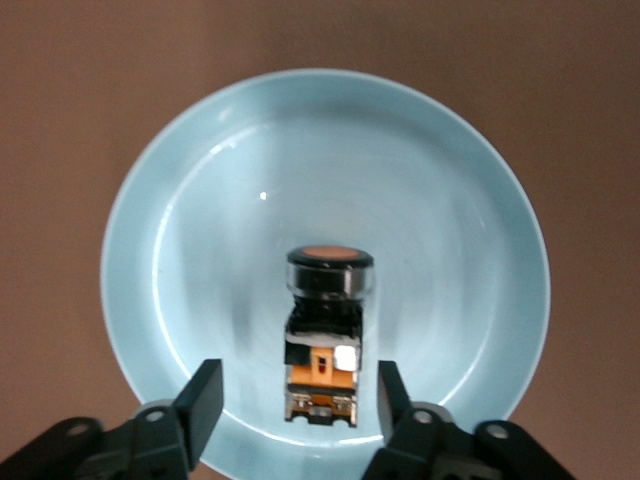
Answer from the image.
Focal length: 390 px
### What move do the gripper fingers need, in their own frame, to reach the plate at (200,200)? No need to be exact.
4 cm to the left, 8 cm up, 1 cm forward

### fingertips to the switch at (328,319), full move in tool frame pls
No need to be exact.
1 cm to the right, 4 cm up, 1 cm back

